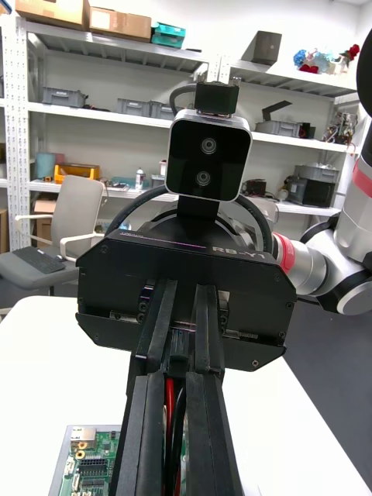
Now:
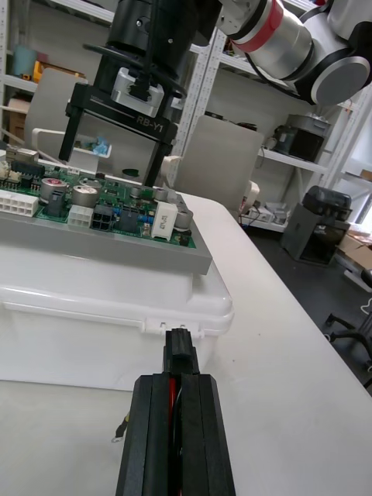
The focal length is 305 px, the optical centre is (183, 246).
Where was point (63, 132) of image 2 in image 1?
[88, 236]
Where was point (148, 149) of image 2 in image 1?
hidden
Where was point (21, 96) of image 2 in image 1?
[44, 195]
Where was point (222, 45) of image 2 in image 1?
hidden
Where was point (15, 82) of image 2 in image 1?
[39, 186]
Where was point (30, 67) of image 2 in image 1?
[51, 169]
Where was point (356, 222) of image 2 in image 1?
out of view
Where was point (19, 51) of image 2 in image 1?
[40, 157]
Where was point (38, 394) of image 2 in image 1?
out of view
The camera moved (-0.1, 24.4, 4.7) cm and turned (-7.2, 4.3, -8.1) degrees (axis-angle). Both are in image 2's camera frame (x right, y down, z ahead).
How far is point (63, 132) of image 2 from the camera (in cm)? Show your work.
Same point in image 1: (88, 236)
Lens distortion: small
With the camera's turn undone = (88, 236) rotated by (7.2, -4.3, 8.1) degrees = (66, 181)
Parallax in y = 181 - 132 = 49 px
Pixels from centre = 181 - 246 = -65 px
Depth = (focal length * move down - pixels from centre * move ahead) / parallax = (305 * 24.4 - (-65) * 4.7) / 49 = (7442 - (-305.5)) / 49 = 7747.5 / 49 = 158.1 cm
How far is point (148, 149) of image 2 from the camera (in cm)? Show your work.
Same point in image 1: hidden, so can't triangulate
Estimated depth ~ 275.9 cm
